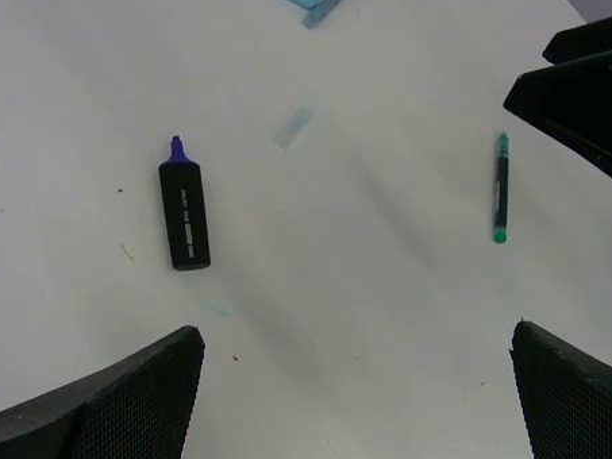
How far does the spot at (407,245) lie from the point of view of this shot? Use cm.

40.8 cm

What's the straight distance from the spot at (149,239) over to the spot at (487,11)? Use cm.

43.3 cm

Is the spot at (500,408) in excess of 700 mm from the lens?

Nope

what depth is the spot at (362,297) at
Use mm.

378 mm

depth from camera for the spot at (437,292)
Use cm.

39.6 cm

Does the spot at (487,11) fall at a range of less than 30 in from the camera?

Yep

